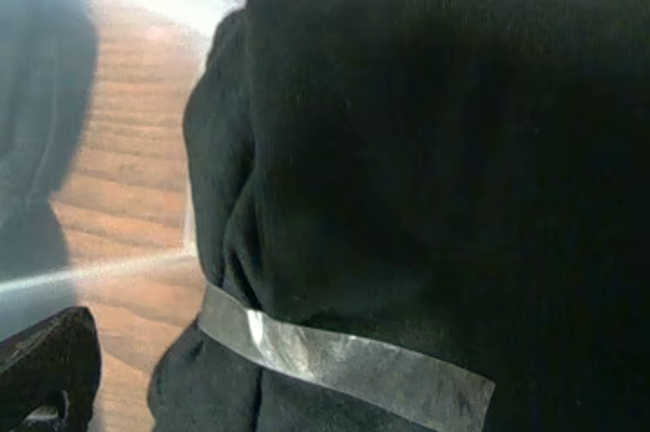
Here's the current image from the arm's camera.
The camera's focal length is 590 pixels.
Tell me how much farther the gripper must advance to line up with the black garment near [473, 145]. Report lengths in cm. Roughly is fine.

2 cm in the pointing direction.

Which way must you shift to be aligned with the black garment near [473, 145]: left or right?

right

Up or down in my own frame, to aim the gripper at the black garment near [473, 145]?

You'd move up.

